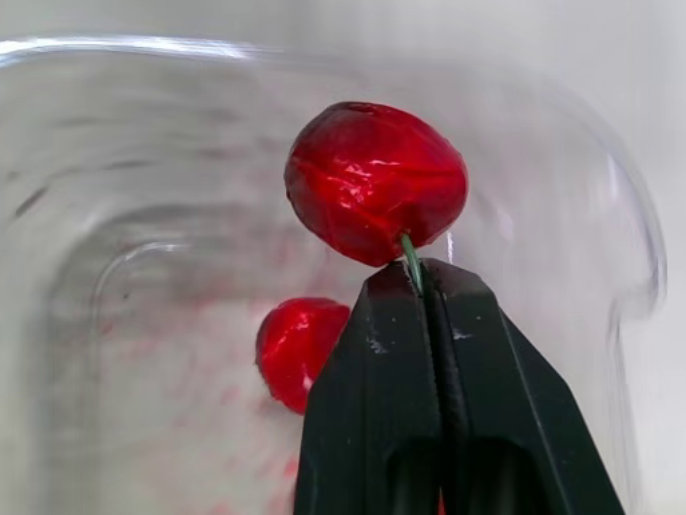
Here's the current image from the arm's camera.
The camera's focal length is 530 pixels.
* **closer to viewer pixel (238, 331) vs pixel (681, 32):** pixel (238, 331)
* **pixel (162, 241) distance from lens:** 15.3 cm
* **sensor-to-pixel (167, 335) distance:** 15.1 cm
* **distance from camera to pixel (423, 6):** 17.6 cm
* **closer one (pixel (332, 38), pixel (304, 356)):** pixel (304, 356)
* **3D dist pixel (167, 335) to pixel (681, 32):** 21.9 cm
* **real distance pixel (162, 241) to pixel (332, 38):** 8.5 cm
